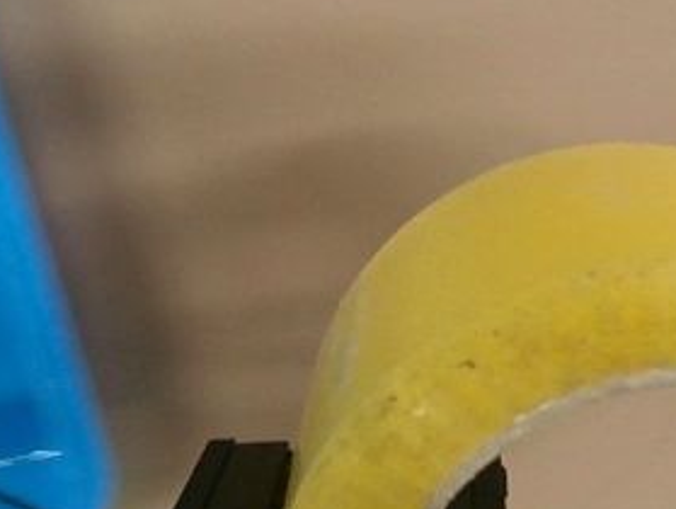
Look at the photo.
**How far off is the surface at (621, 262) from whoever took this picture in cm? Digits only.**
10.2

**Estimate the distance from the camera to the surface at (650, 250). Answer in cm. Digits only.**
10.3

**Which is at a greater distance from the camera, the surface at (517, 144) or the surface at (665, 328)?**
surface at (517, 144)

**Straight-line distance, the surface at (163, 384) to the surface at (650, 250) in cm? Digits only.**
26.0

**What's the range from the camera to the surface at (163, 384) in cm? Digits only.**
34.0

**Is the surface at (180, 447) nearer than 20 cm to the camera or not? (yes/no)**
No.

